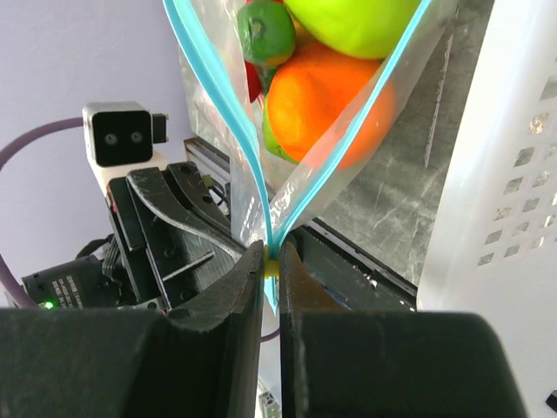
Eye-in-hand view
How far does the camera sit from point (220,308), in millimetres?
Its depth is about 78 millimetres.
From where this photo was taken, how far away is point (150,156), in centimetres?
Point (150,156) sits about 26.3 centimetres away.
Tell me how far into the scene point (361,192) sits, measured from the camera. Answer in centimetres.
About 31.0 centimetres from the camera.
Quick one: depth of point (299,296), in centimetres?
Close to 8.7 centimetres.
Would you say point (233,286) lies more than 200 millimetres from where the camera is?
no
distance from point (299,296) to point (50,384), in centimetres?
Somewhere around 6.2 centimetres.
